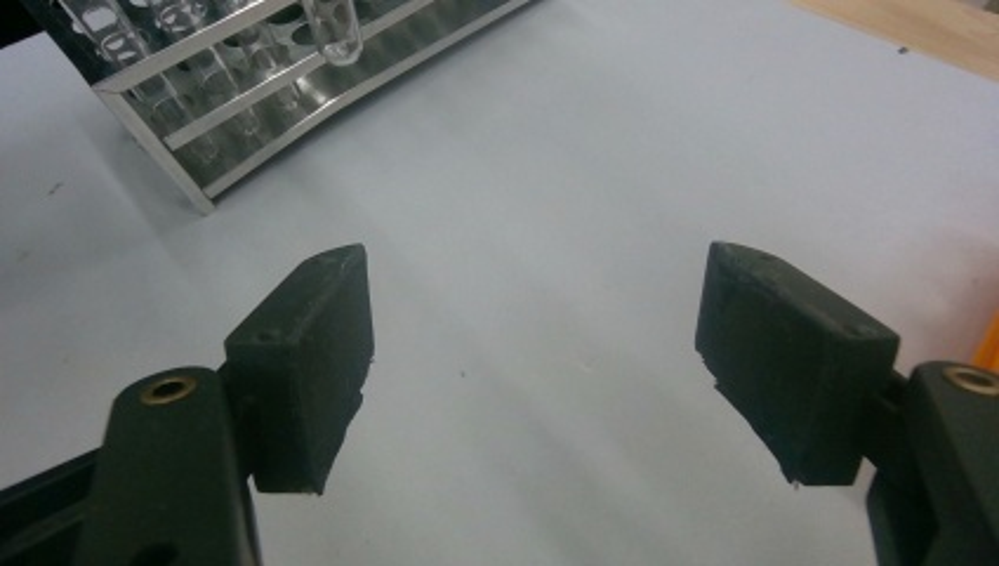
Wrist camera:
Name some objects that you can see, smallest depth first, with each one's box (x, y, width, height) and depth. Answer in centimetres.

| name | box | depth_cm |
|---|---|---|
| orange plastic object | [973, 311, 26, 62] | 17.1 |
| metal test tube rack | [26, 0, 506, 215] | 22.7 |

